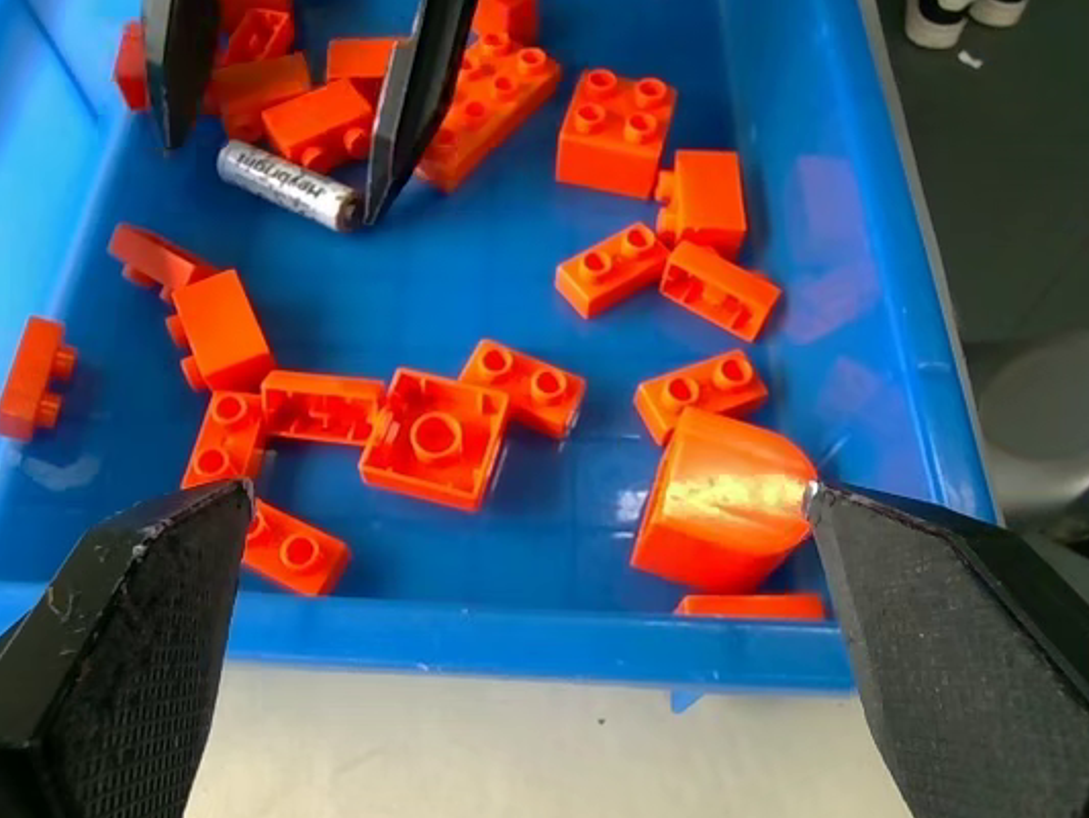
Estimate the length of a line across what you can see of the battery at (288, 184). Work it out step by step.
True span ≈ 4.7 cm
Endpoints: (219, 154), (361, 217)
Span in pixels = sqrt((361 - 219)^2 + (217 - 154)^2) = 155 px
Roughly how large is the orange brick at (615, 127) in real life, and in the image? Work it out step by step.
True span ≈ 3.3 cm
Endpoints: (603, 188), (625, 80)
Span in pixels = sqrt((625 - 603)^2 + (188 - 80)^2) = 110 px
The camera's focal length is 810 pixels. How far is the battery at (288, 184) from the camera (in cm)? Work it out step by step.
Distance = focal length * true span / span in pixels = 810 * 4.7 / 155 = 24.6 cm
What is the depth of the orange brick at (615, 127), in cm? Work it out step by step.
Distance = focal length * true span / span in pixels = 810 * 3.3 / 110 = 24.3 cm
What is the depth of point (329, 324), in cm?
22.1
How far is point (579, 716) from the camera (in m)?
0.179
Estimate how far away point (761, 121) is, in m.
0.237
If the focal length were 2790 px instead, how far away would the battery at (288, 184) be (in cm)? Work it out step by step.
Distance = focal length * true span / span in pixels = 2790 * 4.7 / 155 = 84.6 cm
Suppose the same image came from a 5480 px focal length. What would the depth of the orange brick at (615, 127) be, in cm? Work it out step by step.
Distance = focal length * true span / span in pixels = 5480 * 3.3 / 110 = 164.4 cm
